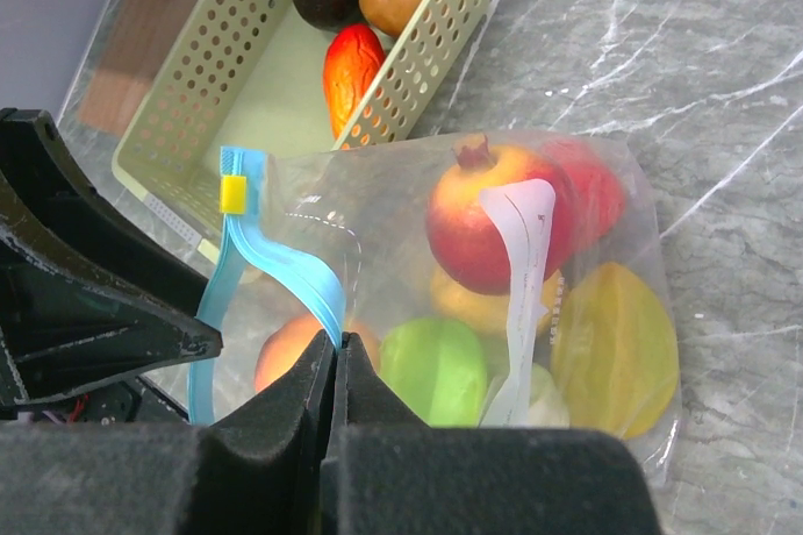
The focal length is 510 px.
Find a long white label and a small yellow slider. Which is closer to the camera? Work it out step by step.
Long white label: at (518, 279), depth ≈ 21.4 cm
Small yellow slider: at (230, 193), depth ≈ 18.6 cm
Compare the depths: 18.6 < 21.4
Answer: small yellow slider
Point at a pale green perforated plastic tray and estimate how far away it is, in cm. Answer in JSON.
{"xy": [216, 81], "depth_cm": 46.7}
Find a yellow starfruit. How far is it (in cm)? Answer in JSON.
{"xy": [617, 343], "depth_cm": 27.0}
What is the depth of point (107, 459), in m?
0.032
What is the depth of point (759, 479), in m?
0.272
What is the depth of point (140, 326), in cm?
21.0
